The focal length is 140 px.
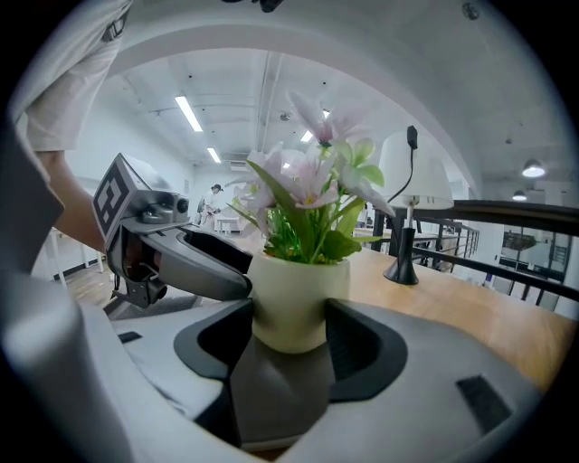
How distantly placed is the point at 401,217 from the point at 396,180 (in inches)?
21.02

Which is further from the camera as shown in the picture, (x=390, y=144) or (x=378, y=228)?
(x=378, y=228)

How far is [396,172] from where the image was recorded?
0.238 m

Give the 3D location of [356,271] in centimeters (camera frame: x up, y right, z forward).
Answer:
(-12.1, 20.0, 37.2)

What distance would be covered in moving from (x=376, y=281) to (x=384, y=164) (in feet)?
0.979

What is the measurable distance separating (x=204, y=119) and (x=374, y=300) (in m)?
4.448

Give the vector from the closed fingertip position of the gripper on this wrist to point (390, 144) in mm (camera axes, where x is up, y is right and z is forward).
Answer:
(269, 257, 152)

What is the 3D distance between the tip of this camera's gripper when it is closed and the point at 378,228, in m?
0.884

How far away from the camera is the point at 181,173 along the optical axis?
410.9 centimetres

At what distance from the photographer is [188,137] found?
3.094 meters

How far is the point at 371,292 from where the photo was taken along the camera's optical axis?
253mm

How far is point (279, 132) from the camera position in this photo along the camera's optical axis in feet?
11.685

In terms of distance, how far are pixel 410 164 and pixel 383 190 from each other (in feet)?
0.274

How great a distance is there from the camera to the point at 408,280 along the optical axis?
0.889ft

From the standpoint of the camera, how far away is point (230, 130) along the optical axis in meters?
3.250

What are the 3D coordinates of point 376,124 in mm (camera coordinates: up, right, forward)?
(2807, 2295, 2675)

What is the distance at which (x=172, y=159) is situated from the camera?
11.254 feet

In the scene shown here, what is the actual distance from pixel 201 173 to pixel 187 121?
9.571 feet

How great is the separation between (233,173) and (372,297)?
6.226 meters

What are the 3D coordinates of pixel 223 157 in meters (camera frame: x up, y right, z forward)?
(2.914, -2.636, 4.735)

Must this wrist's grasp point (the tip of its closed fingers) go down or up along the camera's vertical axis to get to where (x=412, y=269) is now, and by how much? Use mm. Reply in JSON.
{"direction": "down", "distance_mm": 47}

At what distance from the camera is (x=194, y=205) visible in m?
5.191
